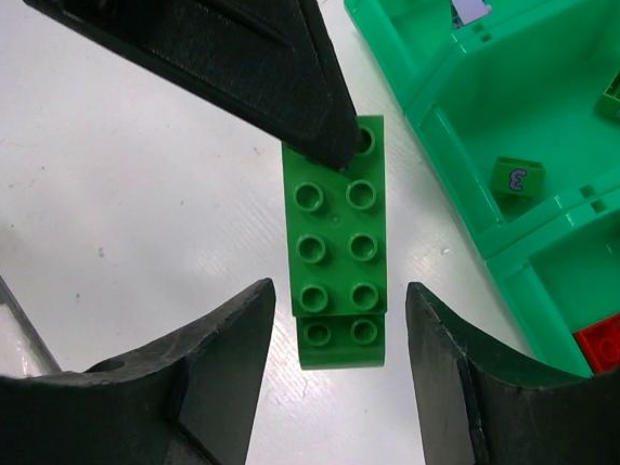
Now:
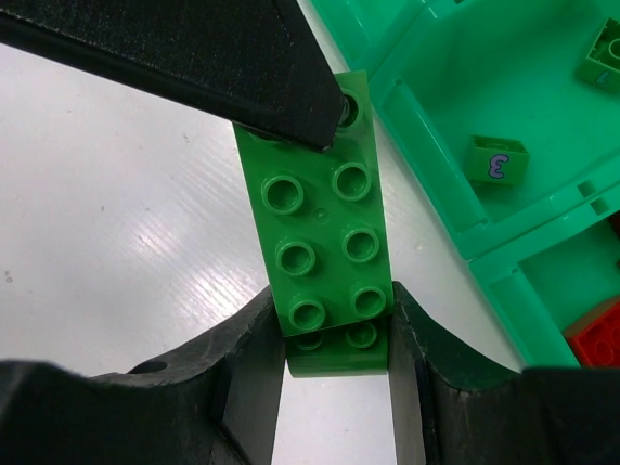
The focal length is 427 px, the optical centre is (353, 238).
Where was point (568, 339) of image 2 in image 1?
[574, 334]
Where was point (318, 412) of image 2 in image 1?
[342, 391]
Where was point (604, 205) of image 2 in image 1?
[602, 205]
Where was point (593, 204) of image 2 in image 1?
[593, 204]
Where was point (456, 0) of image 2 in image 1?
[483, 39]
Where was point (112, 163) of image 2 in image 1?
[194, 167]
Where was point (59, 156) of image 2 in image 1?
[154, 160]
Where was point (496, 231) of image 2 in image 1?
[510, 230]
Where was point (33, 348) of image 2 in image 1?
[111, 313]
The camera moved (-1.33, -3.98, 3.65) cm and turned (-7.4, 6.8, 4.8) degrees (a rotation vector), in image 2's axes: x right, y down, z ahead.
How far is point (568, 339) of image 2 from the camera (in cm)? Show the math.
Match in image 1: (574, 334)
Lens distortion: small
With the camera's turn undone = (574, 334) rotated by (7.4, -6.8, -4.8) degrees = (515, 259)
Shift in y = 259 - 339 = -80 px
Pixels from centre = 259 - 238 = 21 px
Depth = (focal length · move down - pixels from centre · move ahead) / shift = (427 · (-3.98) - 21 · 3.65) / (-80) = (-1699.46 - 76.65) / (-80) = -1776.11 / (-80) = 22.2 cm
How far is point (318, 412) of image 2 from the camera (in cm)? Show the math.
Match in image 1: (342, 391)
Lens distortion: small
With the camera's turn undone = (342, 391) rotated by (7.4, -6.8, -4.8) degrees = (303, 335)
Shift in y = 335 - 412 = -77 px
Pixels from centre = 335 - 238 = 97 px
Depth = (focal length · move down - pixels from centre · move ahead) / shift = (427 · (-3.98) - 97 · 3.65) / (-77) = (-1699.46 - 354.05) / (-77) = -2053.51 / (-77) = 26.7 cm
